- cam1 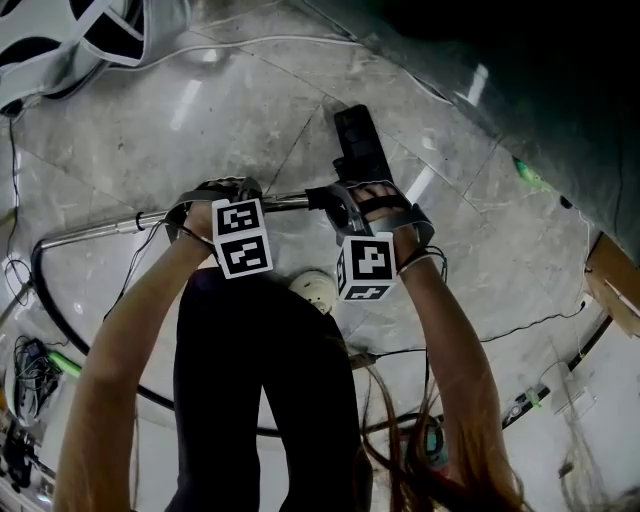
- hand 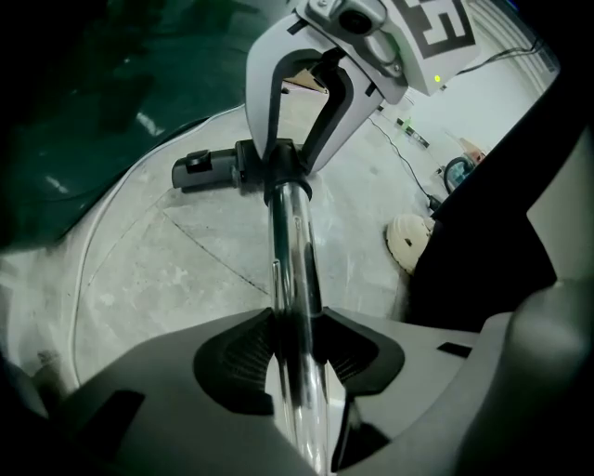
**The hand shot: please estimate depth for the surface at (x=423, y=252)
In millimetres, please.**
190 mm

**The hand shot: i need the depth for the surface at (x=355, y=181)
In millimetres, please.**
301 mm

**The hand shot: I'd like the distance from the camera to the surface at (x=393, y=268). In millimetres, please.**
221 mm

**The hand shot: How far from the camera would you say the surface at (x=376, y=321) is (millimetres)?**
64 mm

